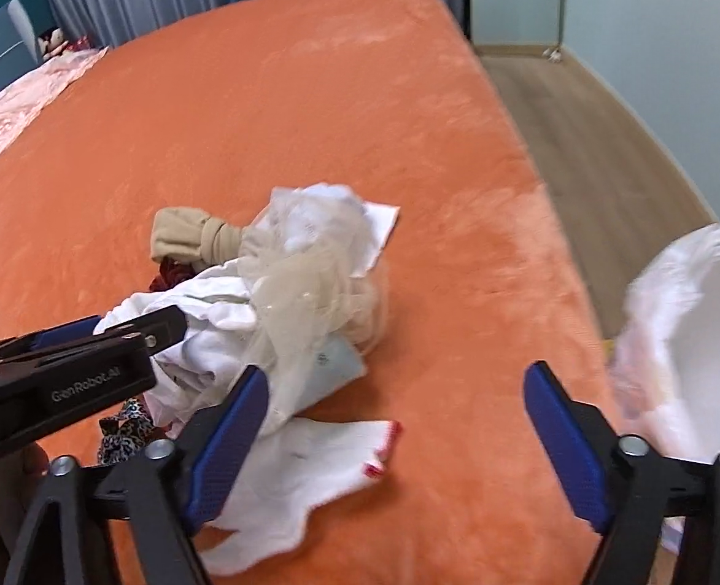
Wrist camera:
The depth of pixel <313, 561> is 16.9 cm.
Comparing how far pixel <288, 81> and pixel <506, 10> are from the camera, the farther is pixel <506, 10>.
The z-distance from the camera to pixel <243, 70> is 57.8 cm.
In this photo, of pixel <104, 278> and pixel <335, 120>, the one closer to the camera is pixel <104, 278>.
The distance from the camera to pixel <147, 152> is 46.5 cm.
